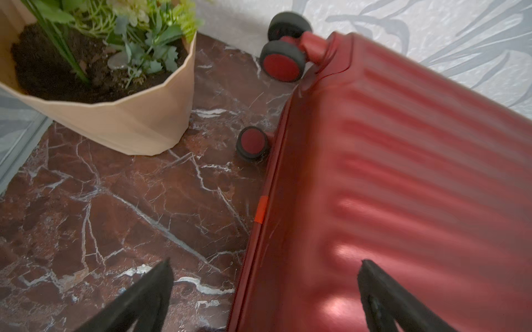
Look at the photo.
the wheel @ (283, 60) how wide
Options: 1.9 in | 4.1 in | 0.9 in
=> 1.9 in
